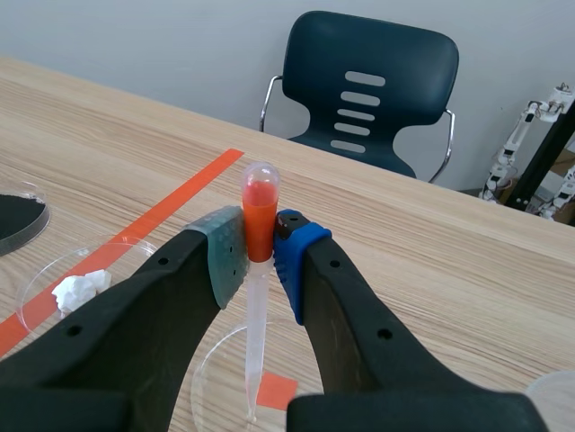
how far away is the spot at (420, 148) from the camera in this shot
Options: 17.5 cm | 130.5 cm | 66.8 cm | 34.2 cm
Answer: 130.5 cm
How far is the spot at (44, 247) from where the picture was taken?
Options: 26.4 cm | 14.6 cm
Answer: 26.4 cm
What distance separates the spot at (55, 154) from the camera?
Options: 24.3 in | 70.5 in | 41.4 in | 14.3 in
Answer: 14.3 in
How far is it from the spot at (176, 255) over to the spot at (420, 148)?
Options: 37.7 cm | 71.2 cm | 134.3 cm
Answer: 134.3 cm
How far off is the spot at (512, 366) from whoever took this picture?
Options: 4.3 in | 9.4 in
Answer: 9.4 in
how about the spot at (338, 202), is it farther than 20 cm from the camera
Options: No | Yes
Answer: Yes
